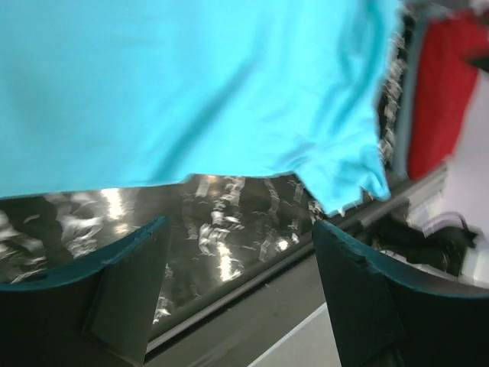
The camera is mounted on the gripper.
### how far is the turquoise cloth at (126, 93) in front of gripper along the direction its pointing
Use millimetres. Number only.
112

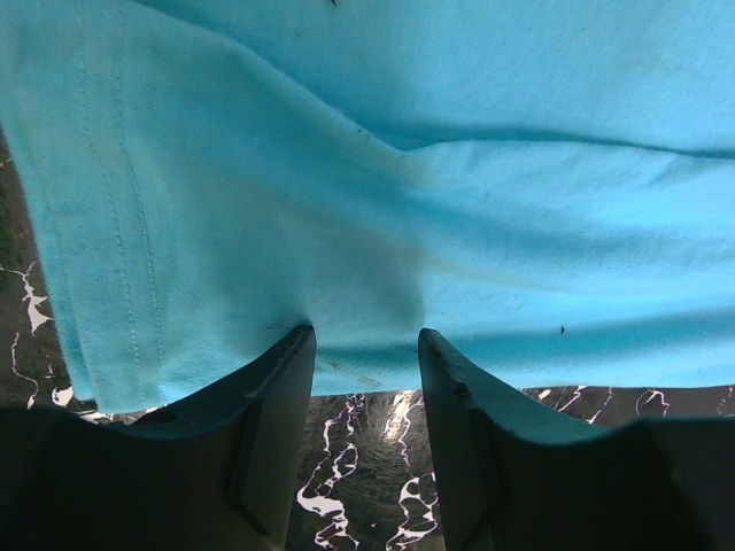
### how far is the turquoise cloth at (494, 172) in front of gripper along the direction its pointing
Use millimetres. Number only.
25

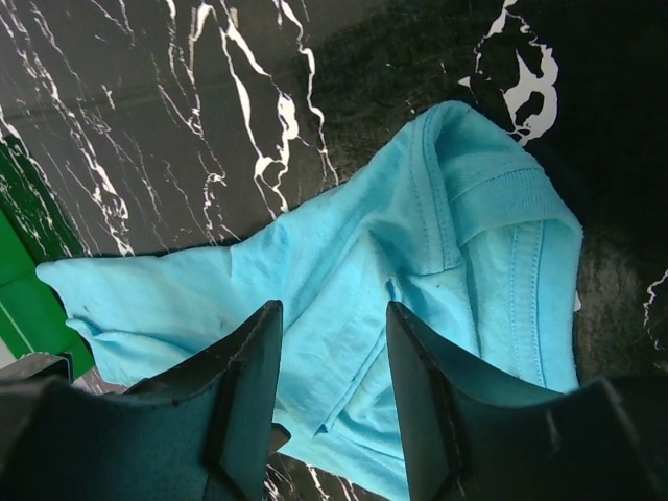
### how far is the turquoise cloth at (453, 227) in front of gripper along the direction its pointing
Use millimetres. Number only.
26

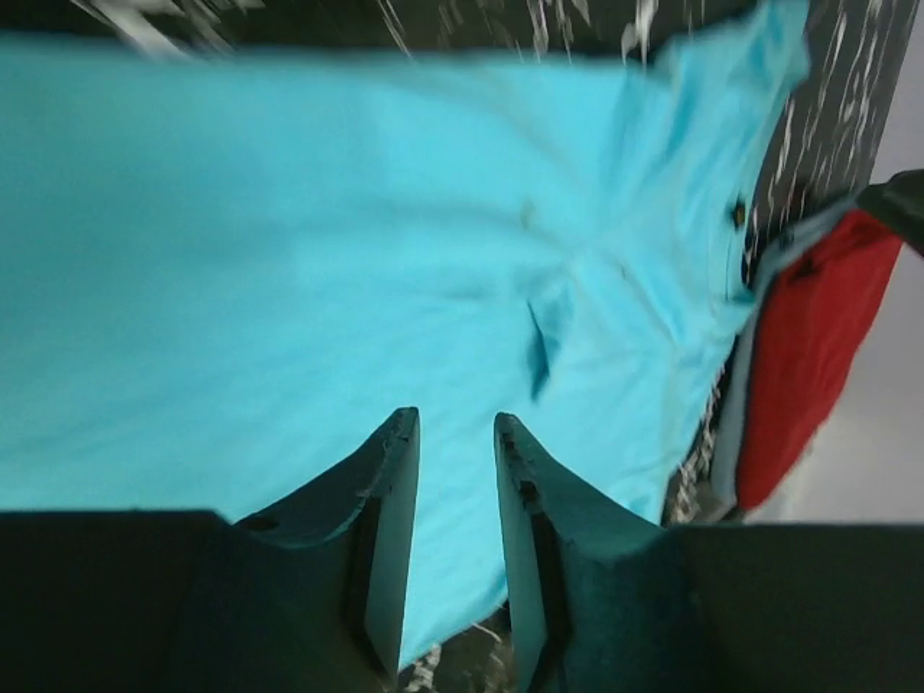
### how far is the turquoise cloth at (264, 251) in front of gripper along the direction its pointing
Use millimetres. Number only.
62

